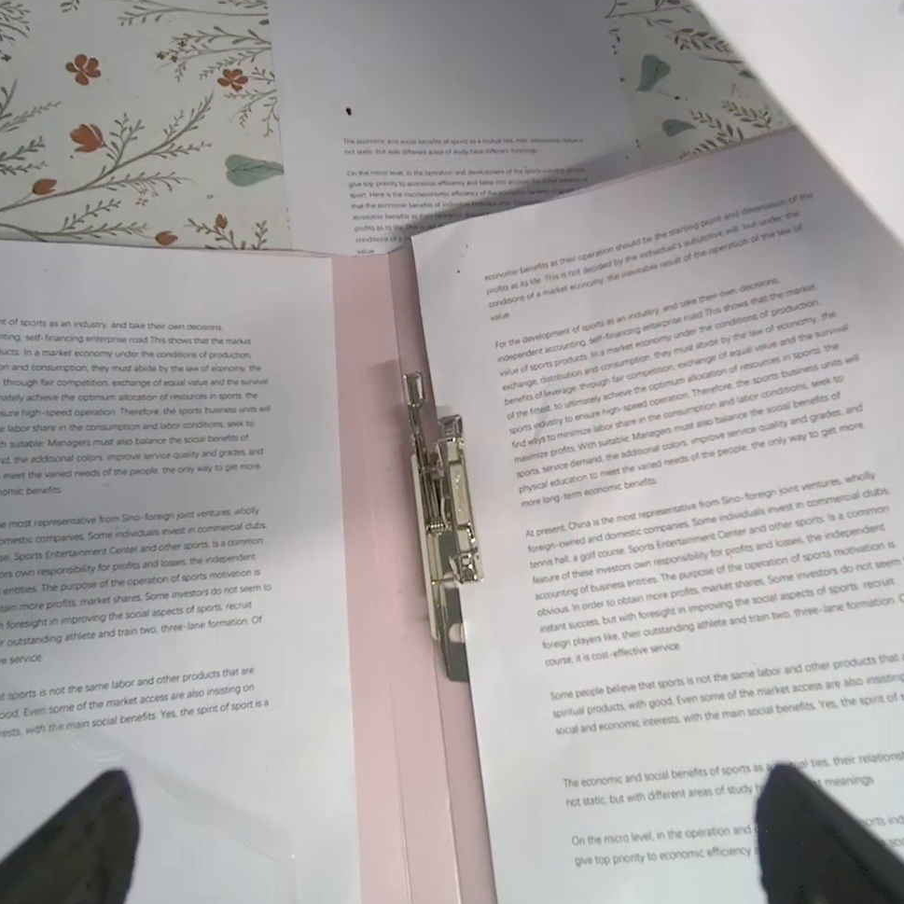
If you sort the metal clip and the printed page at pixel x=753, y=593 by negative x ascending, which is at index 0, the metal clip or the printed page?
=> the printed page
If this photo were mirrored horizontally, would the printed page appear to the left or right of the metal clip?
=> left
